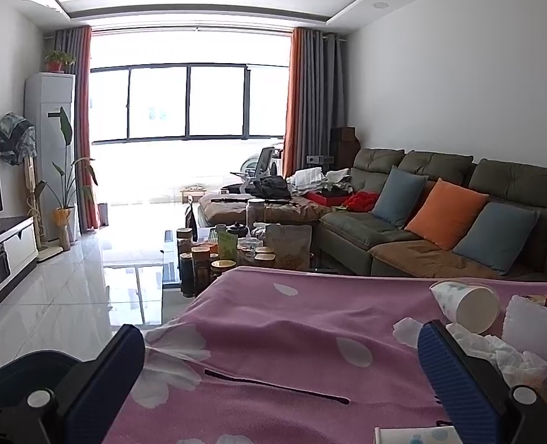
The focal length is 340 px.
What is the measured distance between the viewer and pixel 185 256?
1234 mm

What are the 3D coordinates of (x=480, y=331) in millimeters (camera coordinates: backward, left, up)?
(-292, -213, -113)

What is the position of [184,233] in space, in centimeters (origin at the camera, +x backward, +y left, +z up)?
(-140.0, 37.6, -4.7)

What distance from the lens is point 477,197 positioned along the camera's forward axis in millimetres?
1594

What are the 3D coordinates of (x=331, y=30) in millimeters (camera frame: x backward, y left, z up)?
(-3465, -664, 2221)

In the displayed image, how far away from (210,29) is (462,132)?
2.85 meters

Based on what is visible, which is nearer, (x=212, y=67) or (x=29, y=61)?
(x=29, y=61)

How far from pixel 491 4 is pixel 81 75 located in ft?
12.14

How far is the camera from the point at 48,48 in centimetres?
278.1

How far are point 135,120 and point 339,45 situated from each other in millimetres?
2951

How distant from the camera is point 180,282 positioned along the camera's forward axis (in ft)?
4.35

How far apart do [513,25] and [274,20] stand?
2.48 metres

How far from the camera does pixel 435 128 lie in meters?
2.34

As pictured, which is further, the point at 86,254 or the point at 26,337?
the point at 86,254

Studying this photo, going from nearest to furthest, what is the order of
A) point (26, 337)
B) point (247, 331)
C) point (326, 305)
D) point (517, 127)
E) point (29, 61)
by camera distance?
1. point (247, 331)
2. point (326, 305)
3. point (26, 337)
4. point (517, 127)
5. point (29, 61)

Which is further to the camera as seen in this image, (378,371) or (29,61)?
(29,61)

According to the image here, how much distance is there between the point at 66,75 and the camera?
2.66 meters

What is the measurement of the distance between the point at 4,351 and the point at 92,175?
2.22m

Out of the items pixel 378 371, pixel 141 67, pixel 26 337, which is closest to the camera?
pixel 378 371

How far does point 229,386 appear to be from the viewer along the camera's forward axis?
9.34 inches

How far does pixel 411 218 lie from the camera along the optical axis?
207.0cm

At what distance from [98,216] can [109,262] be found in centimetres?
113.5

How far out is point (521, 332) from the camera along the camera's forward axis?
22.2 centimetres
